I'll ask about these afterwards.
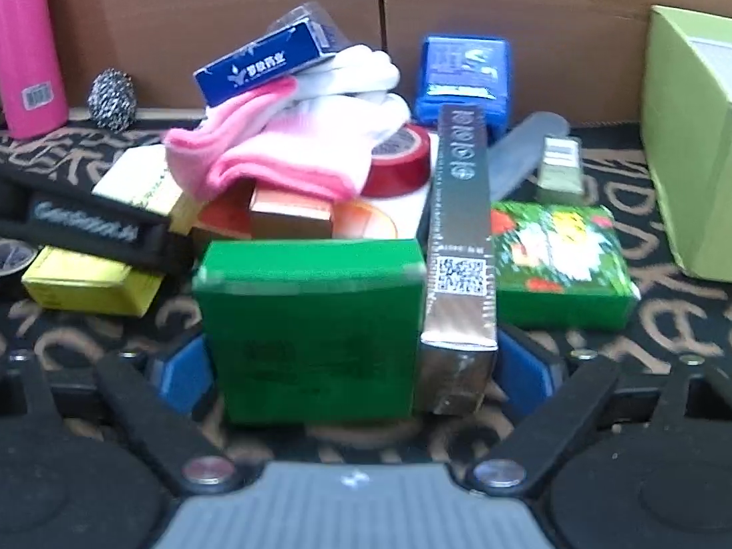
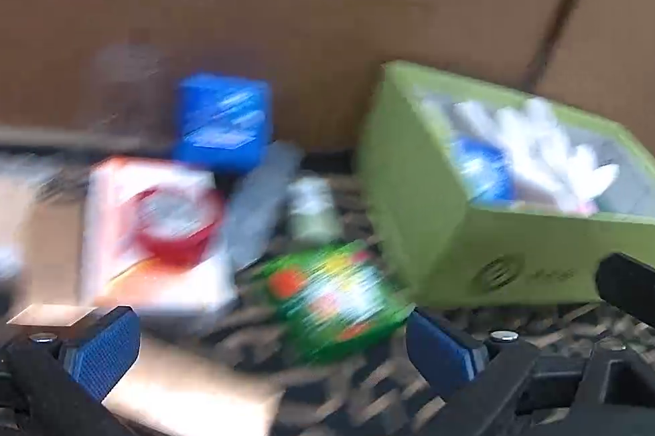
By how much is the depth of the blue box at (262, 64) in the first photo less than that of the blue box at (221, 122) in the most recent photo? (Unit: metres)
0.108 m

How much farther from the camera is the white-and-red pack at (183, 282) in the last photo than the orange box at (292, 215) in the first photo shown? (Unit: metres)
0.055 m

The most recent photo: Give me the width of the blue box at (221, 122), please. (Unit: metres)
~0.063 m

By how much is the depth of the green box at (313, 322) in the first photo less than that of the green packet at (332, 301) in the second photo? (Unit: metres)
0.142 m

